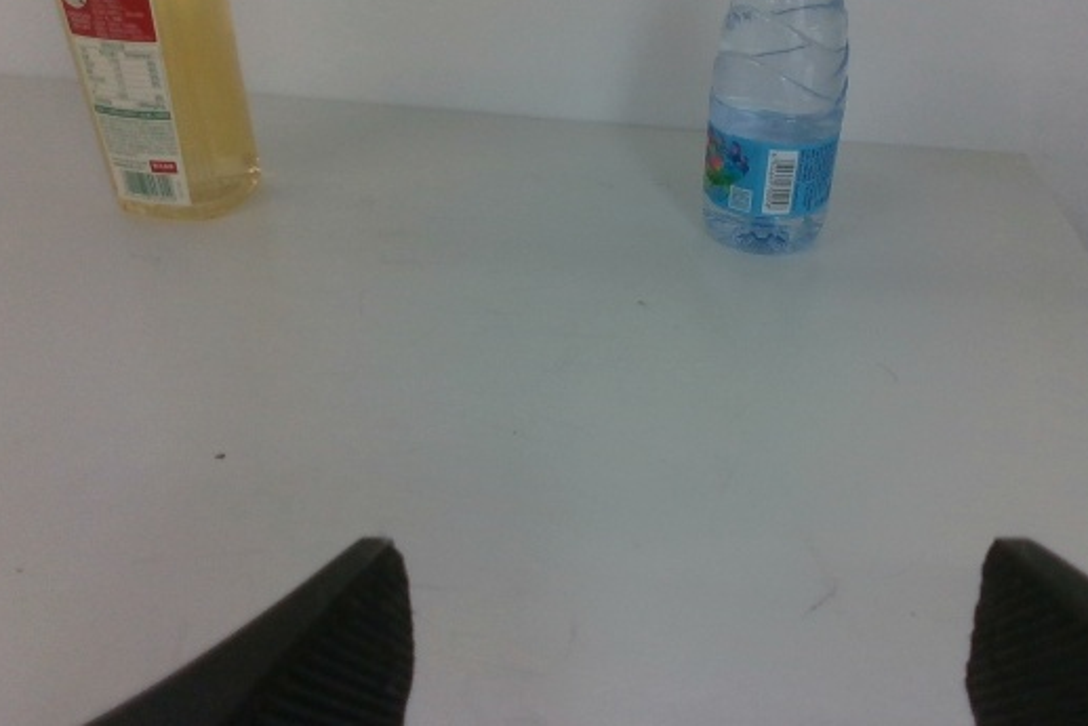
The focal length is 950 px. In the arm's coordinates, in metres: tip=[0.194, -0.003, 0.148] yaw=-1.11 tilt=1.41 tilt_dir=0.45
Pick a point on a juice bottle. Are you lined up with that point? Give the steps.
Juice bottle: pixel (154, 95)
Where the gripper would land if lowered straight down: below the picture
Offset right in the picture: about -0.231 m
Offset up in the picture: about 0.349 m
Picture right, in the arm's axes = (cos(yaw), sin(yaw)) = (cos(-1.11), sin(-1.11)) = (0.445, -0.896)
Picture up, in the arm's axes = (-sin(yaw), cos(yaw)) = (0.896, 0.445)
Move = offset right * picture right + offset up * picture up = -0.231 * (0.445, -0.896) + 0.349 * (0.896, 0.445) = (0.210, 0.362) m
Goal = tip + move = (0.194, -0.003) + (0.210, 0.362) = (0.404, 0.359) m
Distance to move = sqrt(0.210^2 + 0.362^2) = 0.419 m
Lined up (within 0.02 m)? 0.419 >= 0.02, so no
